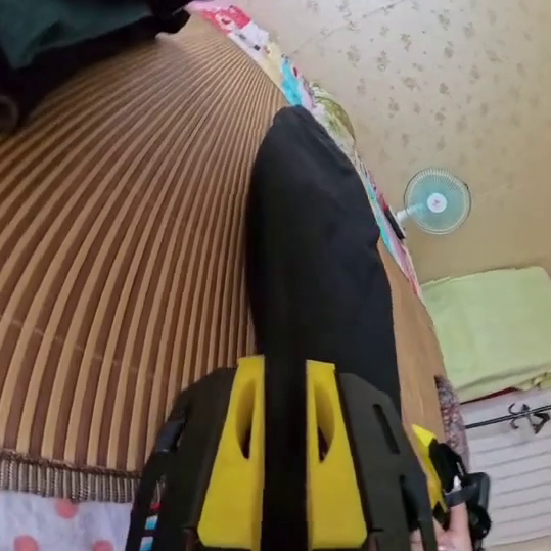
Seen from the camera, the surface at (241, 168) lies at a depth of 299 millimetres.
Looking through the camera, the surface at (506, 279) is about 1929 millimetres away.
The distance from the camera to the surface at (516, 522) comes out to 1126 millimetres.
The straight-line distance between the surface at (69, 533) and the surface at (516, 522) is 2775 millimetres.
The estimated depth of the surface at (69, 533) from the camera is 58 millimetres.
